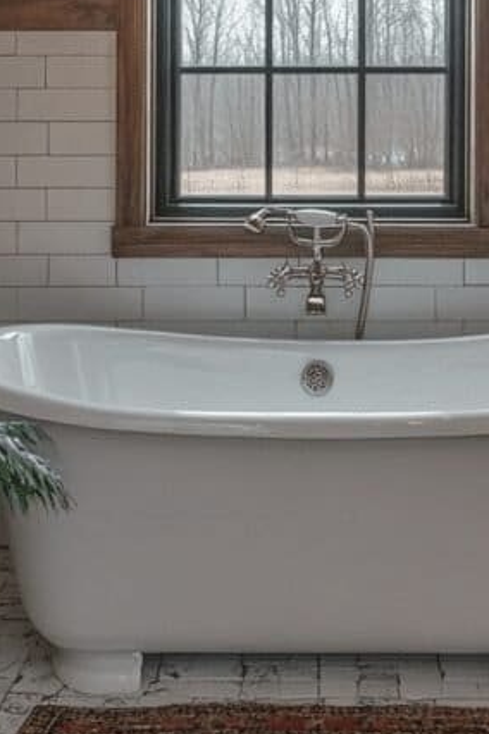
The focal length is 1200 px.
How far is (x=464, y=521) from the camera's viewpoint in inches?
104

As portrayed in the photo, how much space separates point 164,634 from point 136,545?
0.23 metres

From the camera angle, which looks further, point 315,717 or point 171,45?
point 171,45

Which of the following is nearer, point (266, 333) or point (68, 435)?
point (68, 435)

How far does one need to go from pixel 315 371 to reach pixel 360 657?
773mm

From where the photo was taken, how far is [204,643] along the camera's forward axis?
281 cm

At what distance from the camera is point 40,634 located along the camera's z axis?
3.04 m

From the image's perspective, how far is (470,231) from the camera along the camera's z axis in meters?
3.50

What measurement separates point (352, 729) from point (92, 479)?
749mm

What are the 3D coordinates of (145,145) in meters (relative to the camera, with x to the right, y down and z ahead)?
(-0.30, -0.66, 3.56)

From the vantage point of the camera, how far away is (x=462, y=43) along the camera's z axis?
3554 mm

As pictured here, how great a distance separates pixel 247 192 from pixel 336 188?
0.28 m

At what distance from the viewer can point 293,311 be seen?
3.58 m

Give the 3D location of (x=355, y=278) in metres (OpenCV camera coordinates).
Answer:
(0.32, -0.26, 3.46)

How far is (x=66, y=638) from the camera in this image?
2817 mm

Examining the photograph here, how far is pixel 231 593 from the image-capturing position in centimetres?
275

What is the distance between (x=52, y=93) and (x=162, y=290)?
26.6 inches

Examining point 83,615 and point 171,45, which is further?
point 171,45

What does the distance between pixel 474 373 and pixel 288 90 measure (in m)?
1.05

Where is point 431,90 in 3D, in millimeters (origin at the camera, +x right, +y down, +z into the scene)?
(581, -855, 3623)

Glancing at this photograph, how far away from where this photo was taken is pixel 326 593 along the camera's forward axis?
2741mm
